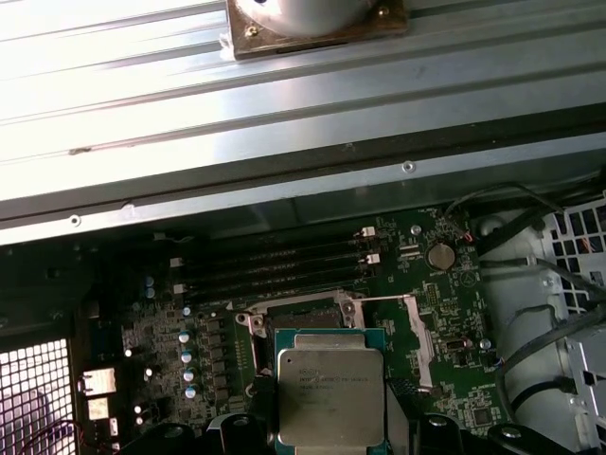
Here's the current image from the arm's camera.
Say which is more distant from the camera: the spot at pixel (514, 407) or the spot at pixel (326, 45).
spot at pixel (326, 45)

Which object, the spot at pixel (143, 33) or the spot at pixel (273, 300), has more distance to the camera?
spot at pixel (143, 33)

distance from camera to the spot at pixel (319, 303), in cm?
29.1

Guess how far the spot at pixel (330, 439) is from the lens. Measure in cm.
14.6

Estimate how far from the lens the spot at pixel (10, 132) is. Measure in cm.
33.2

